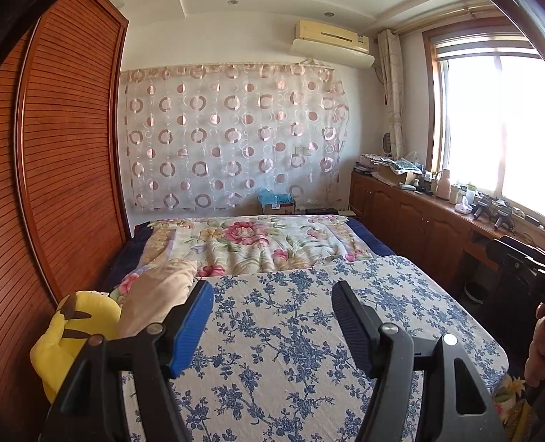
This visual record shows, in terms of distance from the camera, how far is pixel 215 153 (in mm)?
1940

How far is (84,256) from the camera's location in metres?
0.685

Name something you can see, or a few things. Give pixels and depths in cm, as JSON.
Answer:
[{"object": "blue-flowered spread", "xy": [293, 348], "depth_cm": 30.7}]

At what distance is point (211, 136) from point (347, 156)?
1385 millimetres

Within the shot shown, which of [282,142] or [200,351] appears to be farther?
[282,142]

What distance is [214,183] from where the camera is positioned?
204.2cm

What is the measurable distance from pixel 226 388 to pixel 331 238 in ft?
3.668

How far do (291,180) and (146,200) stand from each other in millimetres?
1475

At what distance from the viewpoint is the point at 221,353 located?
0.293m

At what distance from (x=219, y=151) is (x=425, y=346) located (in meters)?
2.079

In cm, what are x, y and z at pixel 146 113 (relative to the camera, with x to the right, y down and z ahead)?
(-117.0, -101.0, 164.6)

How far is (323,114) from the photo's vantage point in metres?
1.977

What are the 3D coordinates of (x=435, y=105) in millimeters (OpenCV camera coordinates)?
(1461, -1052, 1388)

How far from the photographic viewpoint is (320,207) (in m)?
2.302

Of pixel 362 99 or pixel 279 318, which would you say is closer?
pixel 279 318

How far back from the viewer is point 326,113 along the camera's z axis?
6.488 ft

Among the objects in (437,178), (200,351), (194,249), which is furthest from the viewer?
(437,178)

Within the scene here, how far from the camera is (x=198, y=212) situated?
6.889ft
